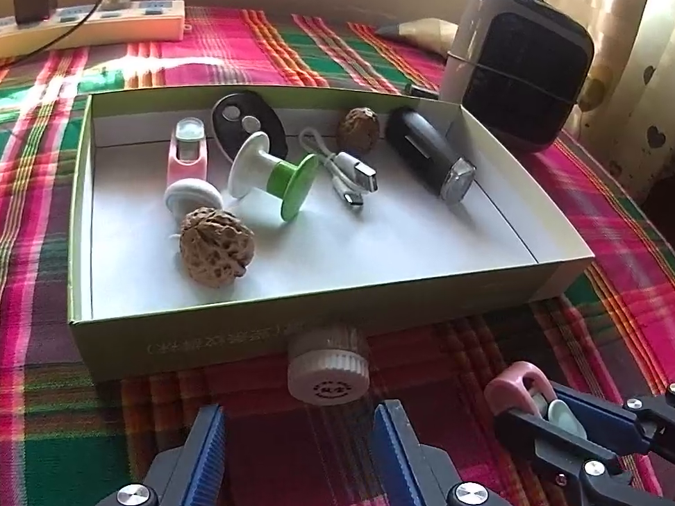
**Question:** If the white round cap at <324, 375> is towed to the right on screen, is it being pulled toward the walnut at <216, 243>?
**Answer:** no

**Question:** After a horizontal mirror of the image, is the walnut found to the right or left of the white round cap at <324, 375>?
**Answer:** right

